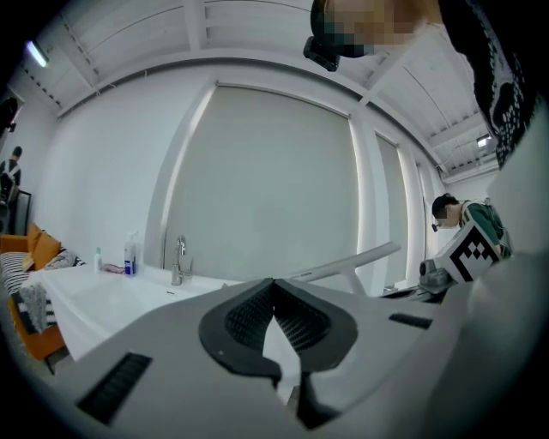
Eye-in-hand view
The estimated depth of the spot at column 216, row 213 from the camera is 81.2 cm.
Looking through the camera, the squeegee seen at column 343, row 261 is about 19.0 cm away.
The spot at column 372, row 202 lies at roughly 91.2 cm from the camera.
The range from the camera to the spot at column 387, row 151 is 122.3 cm.
Of the spot at column 375, row 127 and the spot at column 303, row 161, the one sitting further away is the spot at column 375, row 127.
Seen from the camera, the spot at column 291, row 116 lies at a depth of 100.8 cm.
